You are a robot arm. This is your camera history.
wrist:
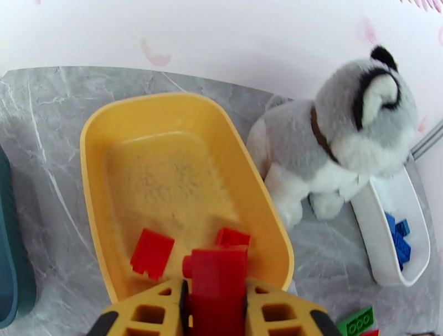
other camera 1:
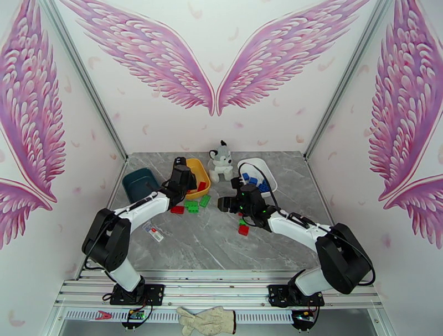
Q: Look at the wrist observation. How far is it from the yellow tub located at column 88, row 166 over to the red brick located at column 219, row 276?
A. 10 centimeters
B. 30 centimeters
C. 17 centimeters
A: C
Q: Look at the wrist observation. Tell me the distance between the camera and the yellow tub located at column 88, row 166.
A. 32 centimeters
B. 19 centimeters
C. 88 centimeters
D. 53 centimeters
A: B
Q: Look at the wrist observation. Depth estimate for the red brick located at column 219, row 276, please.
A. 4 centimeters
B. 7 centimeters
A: B
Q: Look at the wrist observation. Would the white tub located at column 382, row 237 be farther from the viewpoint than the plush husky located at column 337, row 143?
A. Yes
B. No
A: A
